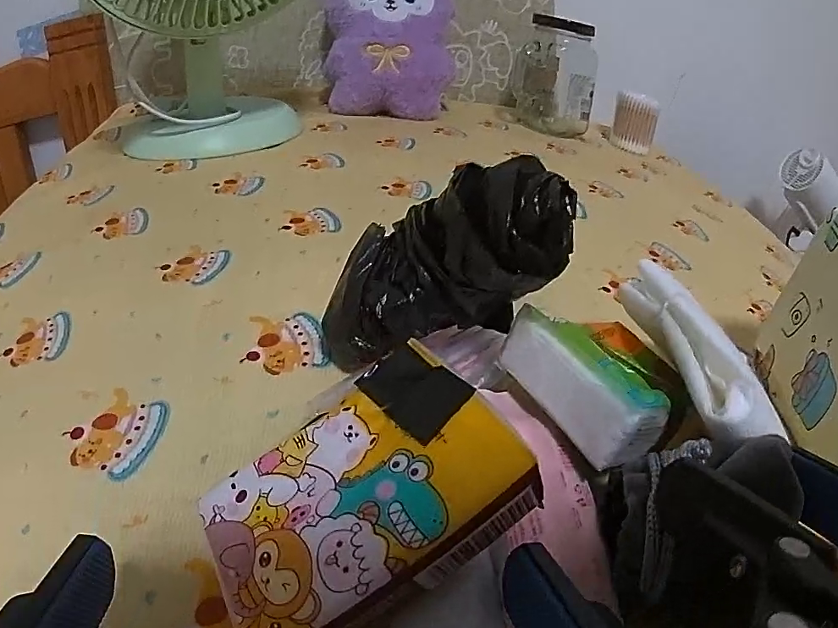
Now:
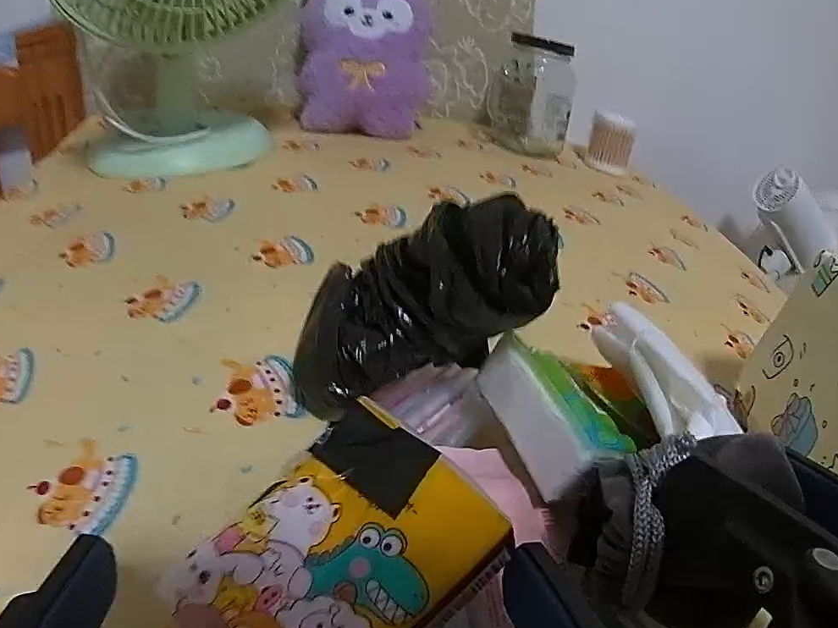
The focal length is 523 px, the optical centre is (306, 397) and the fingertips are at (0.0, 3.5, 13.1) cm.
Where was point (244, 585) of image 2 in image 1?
[277, 505]
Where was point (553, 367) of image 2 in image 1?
[578, 336]
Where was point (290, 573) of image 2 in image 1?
[321, 495]
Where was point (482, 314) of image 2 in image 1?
[494, 275]
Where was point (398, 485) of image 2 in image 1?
[432, 417]
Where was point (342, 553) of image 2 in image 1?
[371, 476]
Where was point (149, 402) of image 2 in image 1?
[181, 356]
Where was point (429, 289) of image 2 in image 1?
[445, 248]
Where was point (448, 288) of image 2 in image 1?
[462, 247]
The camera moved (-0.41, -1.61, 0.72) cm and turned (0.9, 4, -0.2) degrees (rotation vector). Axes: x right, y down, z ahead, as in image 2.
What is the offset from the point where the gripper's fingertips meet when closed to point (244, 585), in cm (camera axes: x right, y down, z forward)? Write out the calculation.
Same point in image 1: (277, 505)
Lens distortion: too large to triangulate
Depth ≈ 11.5 cm
Right of the camera ≈ -1.4 cm
Down from the camera ≈ 4.3 cm
Offset = (right, down, depth) - fingertips = (-1.4, 4.3, 11.5) - (0.0, 3.5, 13.1) = (-1.4, 0.8, -1.6) cm
Is that point where the fingertips would close? yes
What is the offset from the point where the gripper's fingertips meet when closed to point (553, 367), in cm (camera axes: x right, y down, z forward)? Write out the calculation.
Same point in image 1: (578, 336)
Lens distortion: too large to triangulate
Depth ≈ 15.4 cm
Right of the camera ≈ 7.9 cm
Down from the camera ≈ -0.9 cm
Offset = (right, down, depth) - fingertips = (7.9, -0.9, 15.4) - (0.0, 3.5, 13.1) = (7.9, -4.4, 2.3) cm
Is that point where the fingertips would close? no
